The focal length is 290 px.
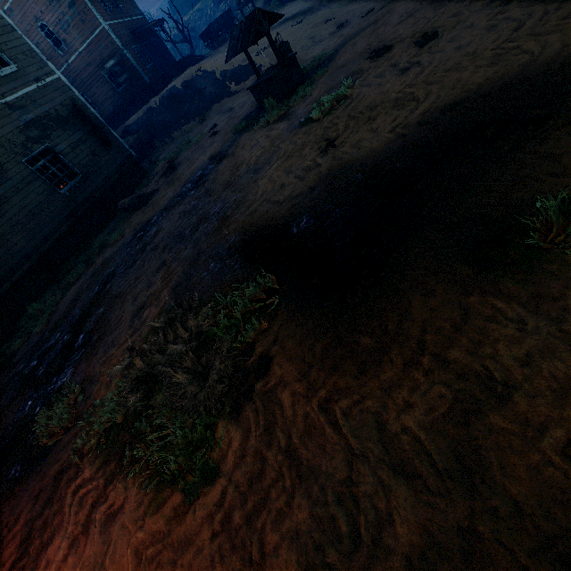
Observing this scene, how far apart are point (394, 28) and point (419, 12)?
64 cm

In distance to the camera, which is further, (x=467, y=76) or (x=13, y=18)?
(x=13, y=18)

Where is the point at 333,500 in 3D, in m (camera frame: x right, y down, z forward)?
(0.31, 1.41, 1.86)

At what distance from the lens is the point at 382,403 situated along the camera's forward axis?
2.05m

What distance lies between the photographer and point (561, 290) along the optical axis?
1.92 m

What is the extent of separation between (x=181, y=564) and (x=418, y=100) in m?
6.36

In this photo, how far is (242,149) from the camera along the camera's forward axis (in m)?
8.69

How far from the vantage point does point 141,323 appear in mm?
4852

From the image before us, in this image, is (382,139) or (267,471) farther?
(382,139)

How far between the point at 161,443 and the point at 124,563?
0.88 m

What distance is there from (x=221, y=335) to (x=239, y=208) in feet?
10.1

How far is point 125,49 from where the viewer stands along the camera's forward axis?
70.4ft

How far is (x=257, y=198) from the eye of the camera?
5449 millimetres

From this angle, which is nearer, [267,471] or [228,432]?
[267,471]

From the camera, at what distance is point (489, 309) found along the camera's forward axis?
6.77 feet

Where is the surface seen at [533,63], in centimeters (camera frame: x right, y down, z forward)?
(317, -284, 366)

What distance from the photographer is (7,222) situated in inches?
391

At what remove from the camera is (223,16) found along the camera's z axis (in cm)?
2470

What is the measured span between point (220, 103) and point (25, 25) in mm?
17258

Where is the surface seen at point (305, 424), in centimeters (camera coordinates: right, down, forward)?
(16, 110, 226)

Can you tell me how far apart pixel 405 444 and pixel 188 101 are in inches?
856

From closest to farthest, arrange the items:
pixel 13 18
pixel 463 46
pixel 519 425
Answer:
pixel 519 425
pixel 463 46
pixel 13 18

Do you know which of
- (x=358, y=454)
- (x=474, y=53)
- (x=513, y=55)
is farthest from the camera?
(x=474, y=53)
